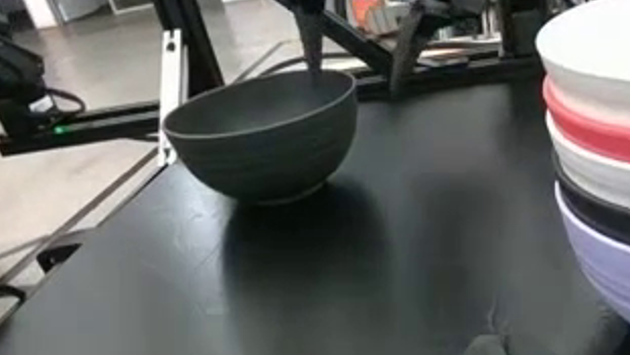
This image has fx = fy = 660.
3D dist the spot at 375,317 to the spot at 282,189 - 0.158 meters
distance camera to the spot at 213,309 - 0.391 meters
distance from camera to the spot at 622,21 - 0.263 meters
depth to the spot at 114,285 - 0.452 meters
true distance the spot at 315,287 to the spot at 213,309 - 0.060 meters
